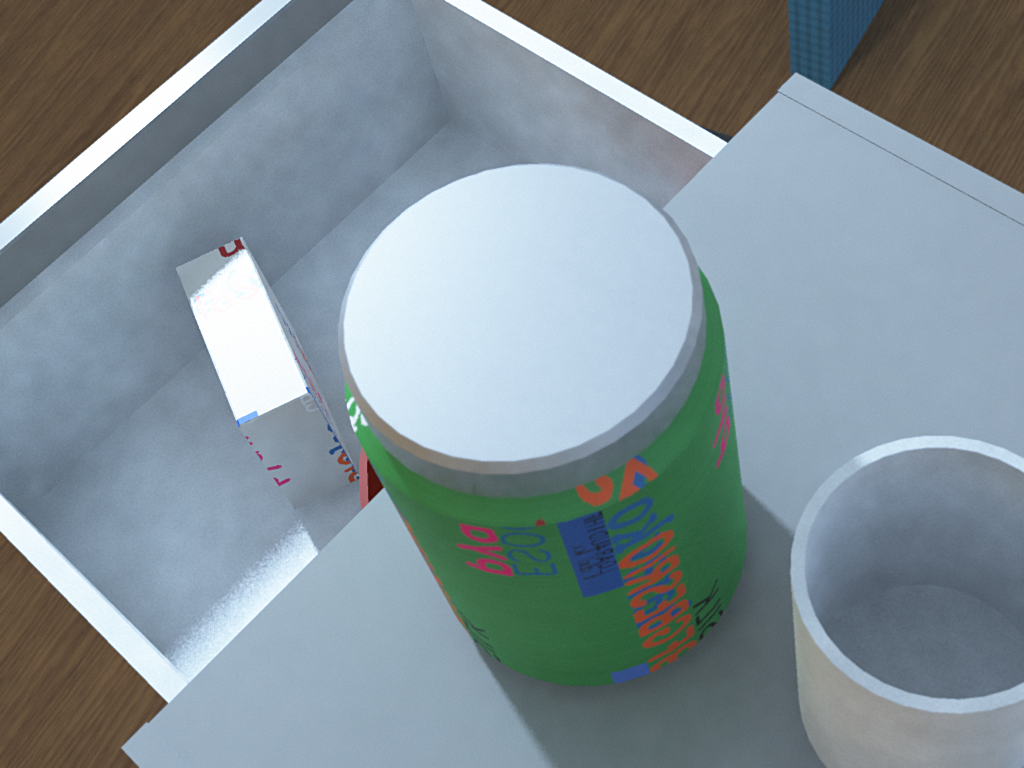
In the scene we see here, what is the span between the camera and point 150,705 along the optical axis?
1.78 m

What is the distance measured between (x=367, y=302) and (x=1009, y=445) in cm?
20.0

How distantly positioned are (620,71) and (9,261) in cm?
166.9

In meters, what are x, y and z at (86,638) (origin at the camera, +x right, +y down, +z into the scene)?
(-0.514, 0.308, 1.839)

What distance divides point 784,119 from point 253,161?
0.737 feet

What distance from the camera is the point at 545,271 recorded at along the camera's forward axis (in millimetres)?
336

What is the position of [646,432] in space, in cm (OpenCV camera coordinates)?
(2.8, 1.0, 31.9)

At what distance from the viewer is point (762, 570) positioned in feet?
1.40

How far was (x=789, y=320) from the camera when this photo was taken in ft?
1.53

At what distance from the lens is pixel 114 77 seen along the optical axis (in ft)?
7.64

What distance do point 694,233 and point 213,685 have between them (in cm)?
20.5

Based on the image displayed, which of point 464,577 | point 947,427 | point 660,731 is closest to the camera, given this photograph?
point 464,577

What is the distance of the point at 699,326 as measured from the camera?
0.32 metres

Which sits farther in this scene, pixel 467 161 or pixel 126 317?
pixel 467 161

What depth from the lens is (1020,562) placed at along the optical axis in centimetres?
37.2

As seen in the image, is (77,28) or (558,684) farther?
(77,28)

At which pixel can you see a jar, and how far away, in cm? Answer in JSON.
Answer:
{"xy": [552, 418], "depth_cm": 31.7}

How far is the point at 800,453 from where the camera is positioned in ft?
1.45
